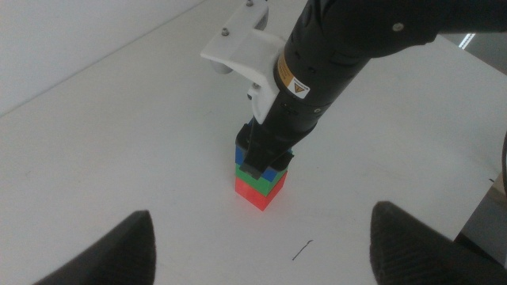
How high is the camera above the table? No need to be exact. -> 48 centimeters
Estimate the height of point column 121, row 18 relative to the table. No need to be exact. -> 8 centimeters
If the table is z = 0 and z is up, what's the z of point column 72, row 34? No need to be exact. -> 10 centimeters
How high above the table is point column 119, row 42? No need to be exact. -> 4 centimeters
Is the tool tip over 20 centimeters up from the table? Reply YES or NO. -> YES
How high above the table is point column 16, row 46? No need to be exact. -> 12 centimeters
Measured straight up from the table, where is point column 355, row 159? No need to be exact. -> 0 centimeters
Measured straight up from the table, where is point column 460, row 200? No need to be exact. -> 0 centimeters
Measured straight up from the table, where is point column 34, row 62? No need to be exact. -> 9 centimeters
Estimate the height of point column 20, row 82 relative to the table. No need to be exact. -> 7 centimeters
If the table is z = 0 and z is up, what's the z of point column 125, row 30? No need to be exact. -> 5 centimeters
